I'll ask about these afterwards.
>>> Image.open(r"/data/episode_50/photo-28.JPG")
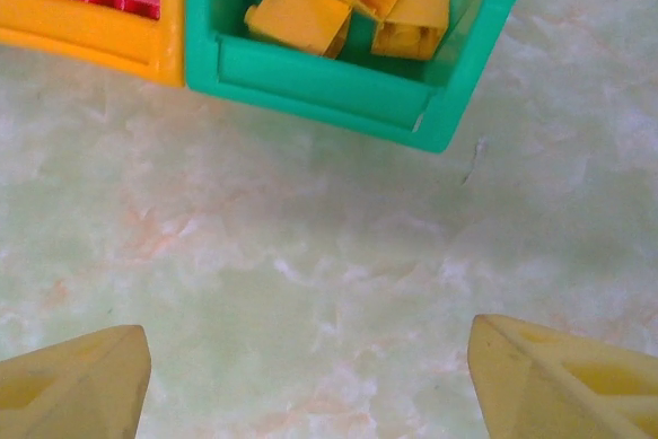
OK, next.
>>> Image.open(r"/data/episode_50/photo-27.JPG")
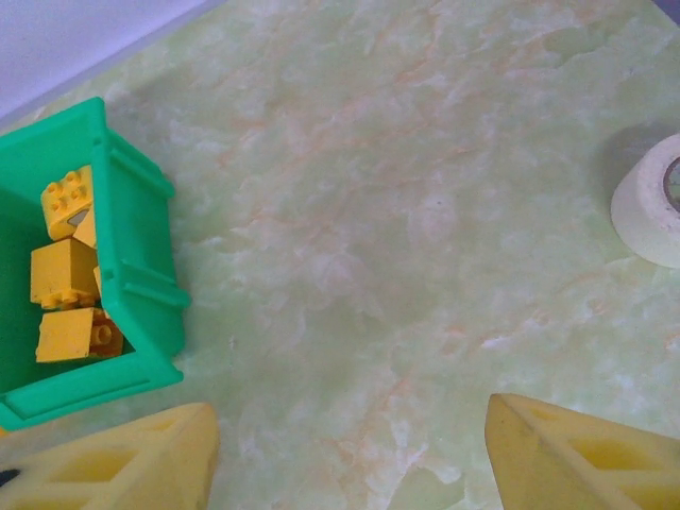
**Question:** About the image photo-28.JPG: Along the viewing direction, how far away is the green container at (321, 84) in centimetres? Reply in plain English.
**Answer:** 18.8 cm or so.

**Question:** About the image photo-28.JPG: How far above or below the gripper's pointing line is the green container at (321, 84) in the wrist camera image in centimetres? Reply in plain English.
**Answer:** I'd say 2.6 cm up.

